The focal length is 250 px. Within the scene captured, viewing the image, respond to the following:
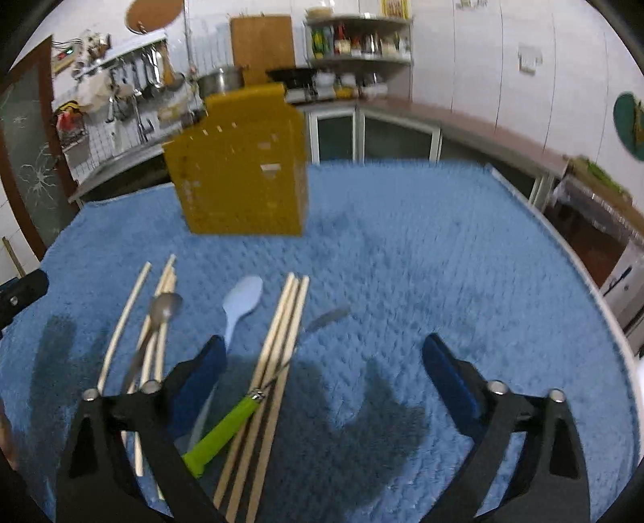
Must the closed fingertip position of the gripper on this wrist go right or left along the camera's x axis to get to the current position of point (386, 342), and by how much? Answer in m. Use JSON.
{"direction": "right", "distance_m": 0.048}

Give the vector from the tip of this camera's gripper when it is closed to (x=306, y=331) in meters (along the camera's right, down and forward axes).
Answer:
(-0.014, 0.017, 0.063)

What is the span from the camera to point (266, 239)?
0.278 meters

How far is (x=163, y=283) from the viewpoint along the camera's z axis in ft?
0.753

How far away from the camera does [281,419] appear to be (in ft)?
0.465

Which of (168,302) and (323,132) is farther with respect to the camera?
(323,132)

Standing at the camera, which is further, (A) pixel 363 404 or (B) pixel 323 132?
(B) pixel 323 132

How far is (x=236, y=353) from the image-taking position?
178 mm

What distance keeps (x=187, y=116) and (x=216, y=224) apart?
133.1 centimetres

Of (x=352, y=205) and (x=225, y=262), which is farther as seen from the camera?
(x=352, y=205)

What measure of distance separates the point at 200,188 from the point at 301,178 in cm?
11.6

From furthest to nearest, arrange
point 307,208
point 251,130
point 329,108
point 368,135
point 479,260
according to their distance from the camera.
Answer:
1. point 368,135
2. point 329,108
3. point 307,208
4. point 479,260
5. point 251,130

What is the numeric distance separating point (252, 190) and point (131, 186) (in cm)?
101.7

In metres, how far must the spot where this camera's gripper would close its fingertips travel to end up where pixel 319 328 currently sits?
0.067

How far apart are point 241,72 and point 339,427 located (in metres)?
1.387

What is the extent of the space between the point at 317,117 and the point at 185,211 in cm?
109.5

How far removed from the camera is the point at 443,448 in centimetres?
11.7

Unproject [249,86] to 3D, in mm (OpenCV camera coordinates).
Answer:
(-465, -1133, 1229)

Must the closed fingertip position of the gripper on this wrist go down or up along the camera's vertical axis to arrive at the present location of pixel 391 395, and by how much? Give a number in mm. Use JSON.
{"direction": "down", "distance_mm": 54}

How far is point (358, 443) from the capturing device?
0.128 meters

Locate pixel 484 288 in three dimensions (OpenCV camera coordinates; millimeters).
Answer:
(163, 24, 212)

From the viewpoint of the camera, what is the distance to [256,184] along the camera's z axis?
0.240 metres

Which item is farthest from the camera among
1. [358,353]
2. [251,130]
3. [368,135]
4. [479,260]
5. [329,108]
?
[368,135]

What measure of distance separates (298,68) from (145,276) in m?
1.329

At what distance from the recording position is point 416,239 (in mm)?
271

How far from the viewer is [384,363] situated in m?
0.169

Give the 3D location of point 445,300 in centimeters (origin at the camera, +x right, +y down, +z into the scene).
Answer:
(11.3, 3.3, 20.7)
